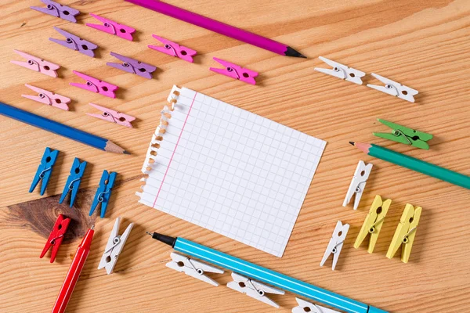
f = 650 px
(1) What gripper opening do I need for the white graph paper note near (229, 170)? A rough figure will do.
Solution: about 0.08m
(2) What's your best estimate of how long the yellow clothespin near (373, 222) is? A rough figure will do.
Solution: about 0.03m
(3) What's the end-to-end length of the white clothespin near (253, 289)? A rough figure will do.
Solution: about 0.03m
